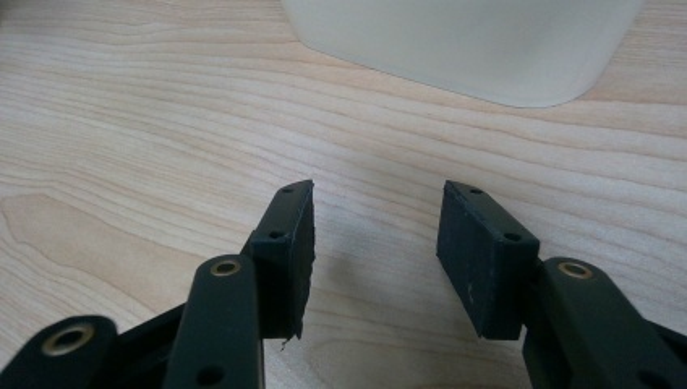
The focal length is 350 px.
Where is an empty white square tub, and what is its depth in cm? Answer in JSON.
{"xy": [452, 41], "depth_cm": 12.0}
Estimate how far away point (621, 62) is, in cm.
12.8
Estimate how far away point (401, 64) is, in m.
0.143
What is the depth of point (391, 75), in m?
0.152
